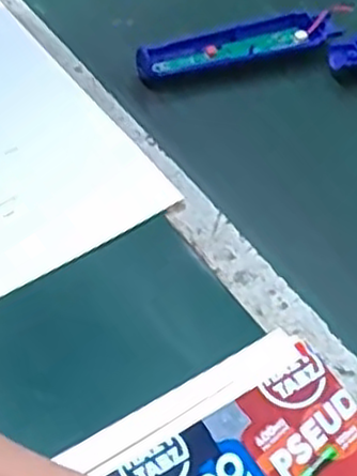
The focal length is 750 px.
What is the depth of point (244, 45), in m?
0.604
